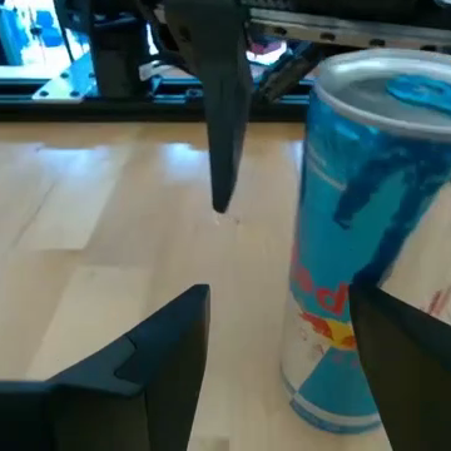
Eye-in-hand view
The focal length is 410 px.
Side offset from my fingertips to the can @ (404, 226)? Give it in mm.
Estimate: 30 mm right.
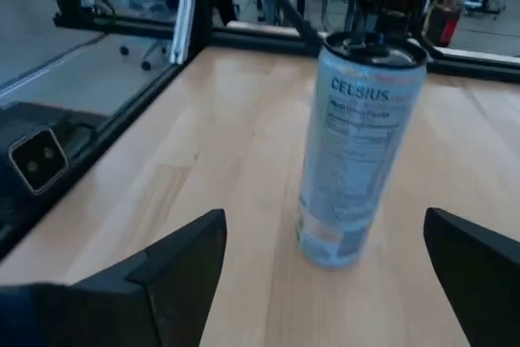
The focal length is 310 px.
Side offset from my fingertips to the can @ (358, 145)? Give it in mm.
Estimate: 24 mm right.
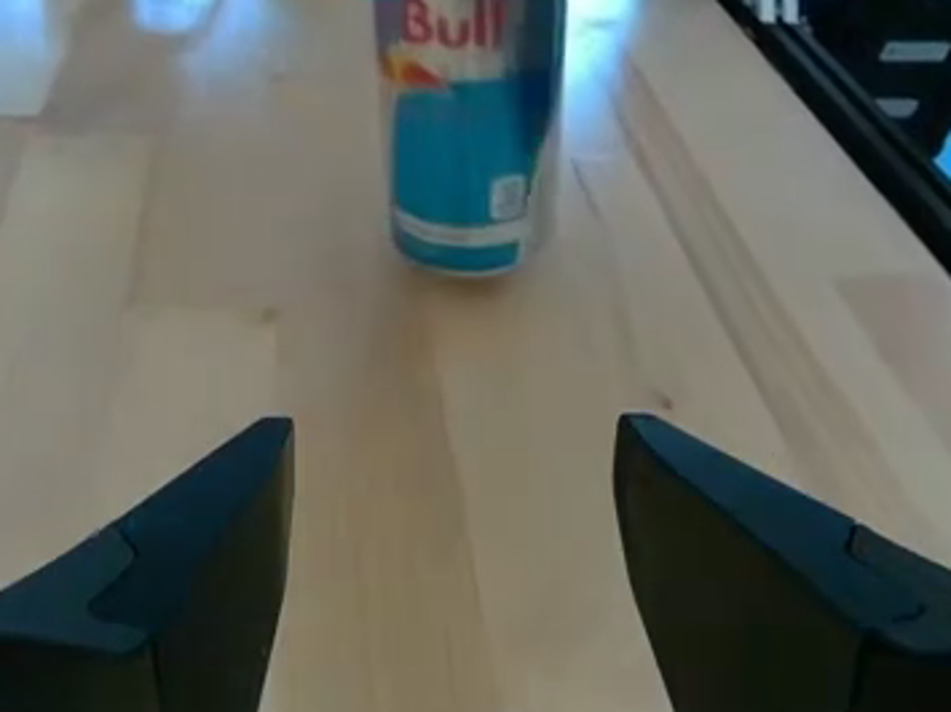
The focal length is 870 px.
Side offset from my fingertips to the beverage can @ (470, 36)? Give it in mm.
Estimate: 17 mm right.
